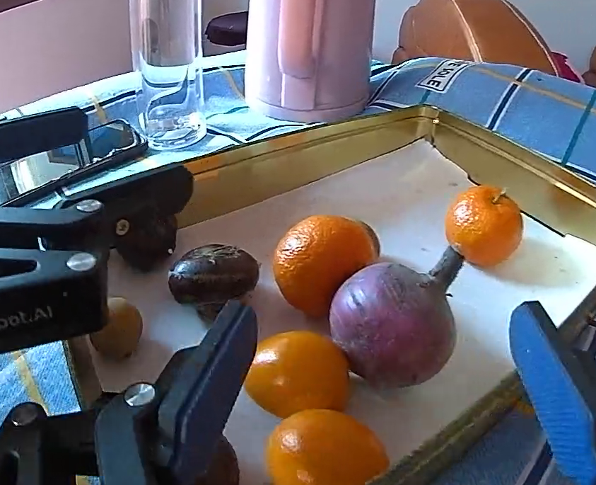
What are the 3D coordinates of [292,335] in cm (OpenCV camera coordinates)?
(-0.3, 3.4, 15.9)

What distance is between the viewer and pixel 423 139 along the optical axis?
33.3 centimetres

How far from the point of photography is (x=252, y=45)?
411mm

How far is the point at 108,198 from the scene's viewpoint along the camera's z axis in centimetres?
13.1

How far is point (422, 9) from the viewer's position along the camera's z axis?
148.4cm

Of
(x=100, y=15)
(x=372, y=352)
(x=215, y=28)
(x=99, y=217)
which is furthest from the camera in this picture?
(x=215, y=28)

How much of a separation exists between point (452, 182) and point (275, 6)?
22.9 cm

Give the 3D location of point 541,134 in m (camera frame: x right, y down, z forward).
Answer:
(0.218, -0.096, 0.339)

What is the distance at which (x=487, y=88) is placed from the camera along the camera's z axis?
1.247 feet

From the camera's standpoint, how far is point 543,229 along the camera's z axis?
10.29 inches

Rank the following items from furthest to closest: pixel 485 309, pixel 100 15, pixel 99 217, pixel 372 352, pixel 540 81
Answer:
1. pixel 100 15
2. pixel 540 81
3. pixel 485 309
4. pixel 372 352
5. pixel 99 217

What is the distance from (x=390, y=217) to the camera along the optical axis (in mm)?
276

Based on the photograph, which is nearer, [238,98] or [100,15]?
[238,98]

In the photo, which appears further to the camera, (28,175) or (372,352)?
(28,175)

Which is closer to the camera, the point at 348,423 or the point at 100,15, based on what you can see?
the point at 348,423

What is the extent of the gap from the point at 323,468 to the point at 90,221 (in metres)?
0.098

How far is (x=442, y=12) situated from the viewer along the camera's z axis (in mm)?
1292

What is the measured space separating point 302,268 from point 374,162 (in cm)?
15.6

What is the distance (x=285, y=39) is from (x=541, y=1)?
2.425m

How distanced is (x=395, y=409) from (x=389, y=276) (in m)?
0.057

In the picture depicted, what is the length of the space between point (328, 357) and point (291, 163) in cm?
15.9

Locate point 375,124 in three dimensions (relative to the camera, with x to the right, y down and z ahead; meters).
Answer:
(0.055, -0.085, 0.302)

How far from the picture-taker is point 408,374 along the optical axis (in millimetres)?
154
